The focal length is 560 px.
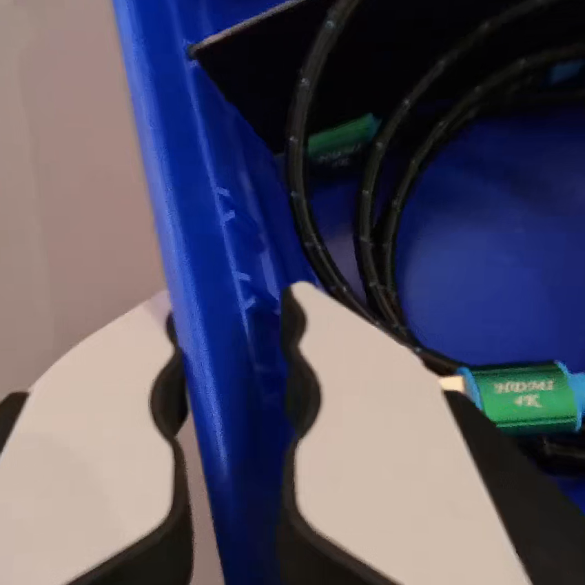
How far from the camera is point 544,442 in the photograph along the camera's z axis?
0.155m

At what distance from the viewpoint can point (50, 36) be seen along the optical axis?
0.281 metres

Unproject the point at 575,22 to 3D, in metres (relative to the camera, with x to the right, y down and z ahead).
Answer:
(0.081, -0.077, 0.179)

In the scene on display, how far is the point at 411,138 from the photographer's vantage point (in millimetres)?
206

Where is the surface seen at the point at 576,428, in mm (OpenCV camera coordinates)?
(69, 34, 143)

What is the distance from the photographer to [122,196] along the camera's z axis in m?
0.242

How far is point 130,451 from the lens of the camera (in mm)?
78

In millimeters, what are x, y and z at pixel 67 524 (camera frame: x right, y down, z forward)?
(-29, 30, 66)

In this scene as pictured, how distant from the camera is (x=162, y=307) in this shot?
11.4cm

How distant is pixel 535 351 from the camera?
7.23 inches

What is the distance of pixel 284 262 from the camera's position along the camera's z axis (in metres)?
0.182

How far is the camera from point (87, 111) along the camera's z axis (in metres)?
0.261
